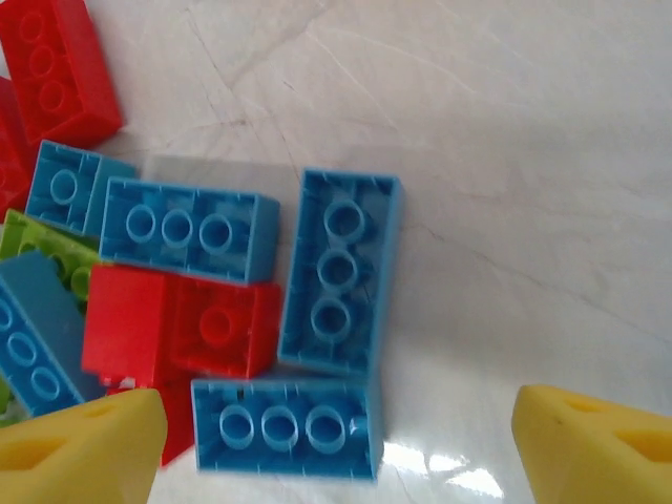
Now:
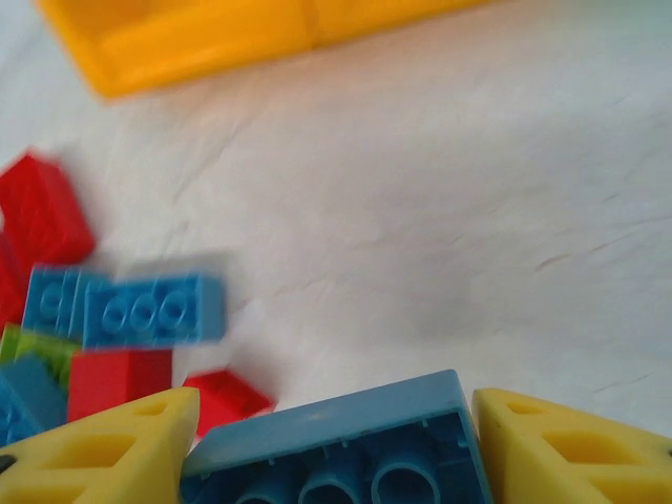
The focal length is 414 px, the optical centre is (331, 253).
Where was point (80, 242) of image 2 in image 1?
[103, 118]
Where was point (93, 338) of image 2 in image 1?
[112, 244]
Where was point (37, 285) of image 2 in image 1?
[47, 164]
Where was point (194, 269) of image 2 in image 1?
[249, 182]
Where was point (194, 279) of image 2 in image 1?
[250, 199]
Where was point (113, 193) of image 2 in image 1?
[152, 60]
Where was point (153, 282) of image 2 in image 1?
[194, 191]
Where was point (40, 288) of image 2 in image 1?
[50, 169]
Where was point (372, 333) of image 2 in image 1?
[464, 309]
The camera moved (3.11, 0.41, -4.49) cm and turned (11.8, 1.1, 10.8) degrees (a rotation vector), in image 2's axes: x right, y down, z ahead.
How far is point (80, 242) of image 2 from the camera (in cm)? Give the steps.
Same point in image 1: (103, 118)
Lens distortion: small
Corrected for the turn = (103, 118) rotated by (-11.8, -1.1, -10.8) degrees = (88, 250)
Shift in x = 88 - 80 = 8 px, too small to triangulate
Depth by eye ~ 21.8 cm
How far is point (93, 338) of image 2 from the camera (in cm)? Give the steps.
Same point in image 1: (112, 244)
Lens distortion: small
Corrected for the turn = (112, 244) rotated by (-11.8, -1.1, -10.8) degrees = (106, 374)
Shift in y = 374 - 338 = 36 px
Pixels from centre = 374 - 253 = 121 px
Depth = (focal length * move down - pixels from centre * move ahead) / shift = (414 * 0.41 - 121 * (-4.49)) / 36 = (169.74 - (-543.29)) / 36 = 713.03 / 36 = 19.8 cm
